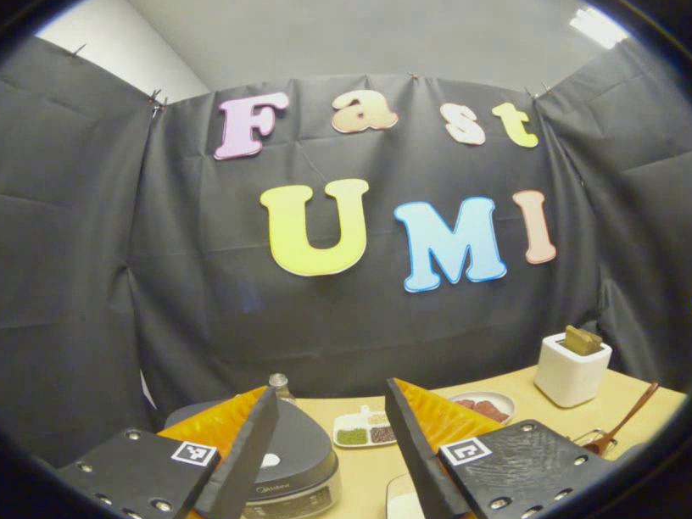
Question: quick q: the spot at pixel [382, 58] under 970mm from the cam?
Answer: no

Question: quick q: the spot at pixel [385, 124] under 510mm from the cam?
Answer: no

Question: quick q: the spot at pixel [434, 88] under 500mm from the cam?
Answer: no

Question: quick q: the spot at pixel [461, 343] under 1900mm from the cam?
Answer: yes

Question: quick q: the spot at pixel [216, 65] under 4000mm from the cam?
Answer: yes

